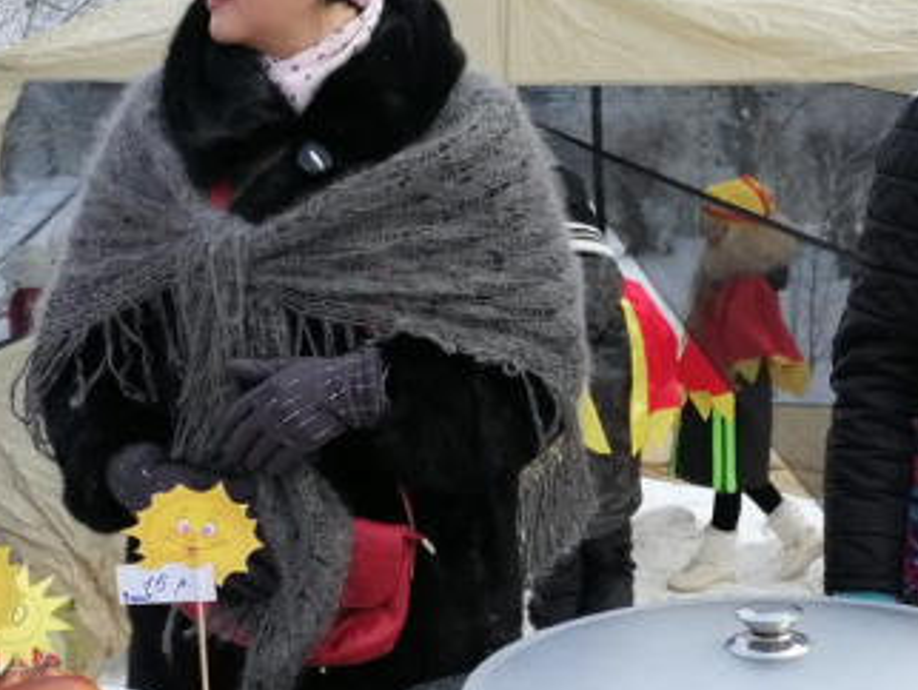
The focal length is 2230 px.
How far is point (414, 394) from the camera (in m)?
1.948
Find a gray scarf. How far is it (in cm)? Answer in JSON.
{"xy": [292, 303], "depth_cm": 191.4}
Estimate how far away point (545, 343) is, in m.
2.005
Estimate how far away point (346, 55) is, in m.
1.918
